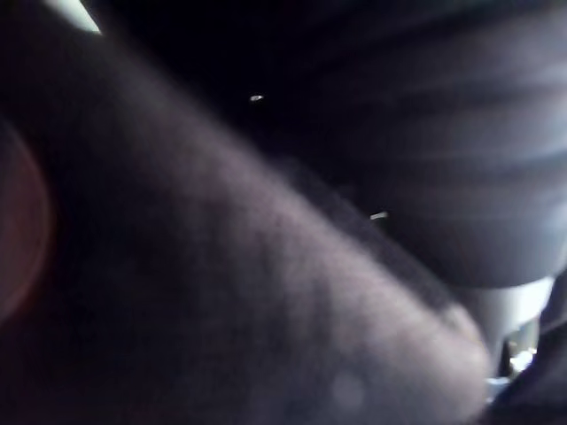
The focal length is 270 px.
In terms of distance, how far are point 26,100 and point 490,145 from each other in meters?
0.124

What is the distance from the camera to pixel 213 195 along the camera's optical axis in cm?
6.6

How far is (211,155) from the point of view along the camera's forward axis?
0.065m

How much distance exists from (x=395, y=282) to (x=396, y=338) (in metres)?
0.014

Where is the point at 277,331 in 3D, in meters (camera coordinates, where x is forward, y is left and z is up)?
(0.061, 0.003, -0.025)

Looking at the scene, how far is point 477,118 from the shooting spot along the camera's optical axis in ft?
0.289

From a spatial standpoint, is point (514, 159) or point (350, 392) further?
point (514, 159)

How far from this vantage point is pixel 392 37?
0.259ft

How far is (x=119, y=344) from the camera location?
0.061m

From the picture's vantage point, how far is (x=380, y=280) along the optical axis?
0.072 m

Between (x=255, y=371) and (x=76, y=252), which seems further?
(x=76, y=252)

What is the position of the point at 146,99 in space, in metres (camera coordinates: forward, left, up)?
(0.058, 0.031, 0.026)

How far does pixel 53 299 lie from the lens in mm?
76

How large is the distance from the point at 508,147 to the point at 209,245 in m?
0.102

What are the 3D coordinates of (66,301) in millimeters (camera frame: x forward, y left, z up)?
(85, 70, -25)

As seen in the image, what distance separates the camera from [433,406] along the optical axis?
63mm

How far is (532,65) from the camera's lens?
78 mm

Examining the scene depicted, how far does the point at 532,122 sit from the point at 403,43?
1.96 inches

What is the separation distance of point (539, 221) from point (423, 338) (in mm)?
74

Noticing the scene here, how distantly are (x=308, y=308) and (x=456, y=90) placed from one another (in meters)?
0.081

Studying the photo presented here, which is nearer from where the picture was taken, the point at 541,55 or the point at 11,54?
the point at 11,54
